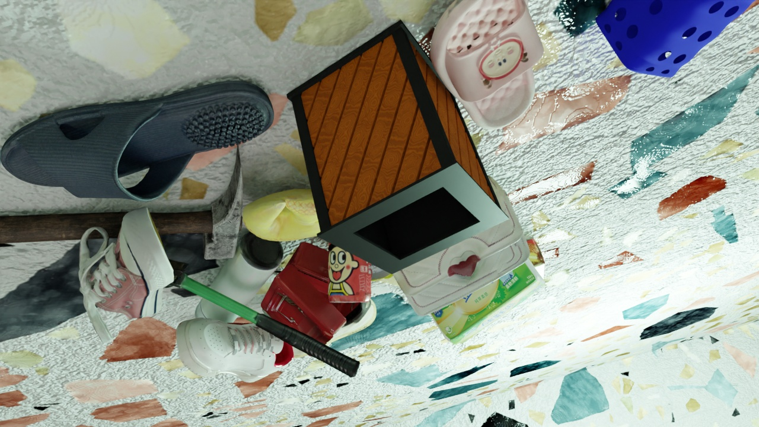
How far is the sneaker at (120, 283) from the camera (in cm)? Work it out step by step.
Opposite edges: (99, 227), (138, 318)
True size parallel to the image plane ≈ 11.4 cm
Apparent size = √((138 - 99)² + (318 - 227)²) = 99 px
Focal length ≈ 540 px
Depth = focal length × true size / apparent size = 540 × 11.4 / 99 = 62.2 cm
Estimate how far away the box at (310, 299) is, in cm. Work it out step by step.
Opposite edges: (287, 262), (369, 325)
True size parallel to the image plane ≈ 16.1 cm
Apparent size = √((369 - 287)² + (325 - 262)²) = 103 px
Depth = focal length × true size / apparent size = 540 × 16.1 / 103 = 84.4 cm
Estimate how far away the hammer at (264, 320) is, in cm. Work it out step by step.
Opposite edges: (173, 272), (355, 373)
True size parallel to the image plane ≈ 29.1 cm
Apparent size = √((355 - 173)² + (373 - 272)²) = 208 px
Depth = focal length × true size / apparent size = 540 × 29.1 / 208 = 75.5 cm
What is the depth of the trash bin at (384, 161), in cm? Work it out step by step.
Opposite edges: (337, 60), (429, 256)
True size parallel to the image plane ≈ 22.0 cm
Apparent size = √((429 - 337)² + (256 - 60)²) = 217 px
Depth = focal length × true size / apparent size = 540 × 22.0 / 217 = 54.7 cm
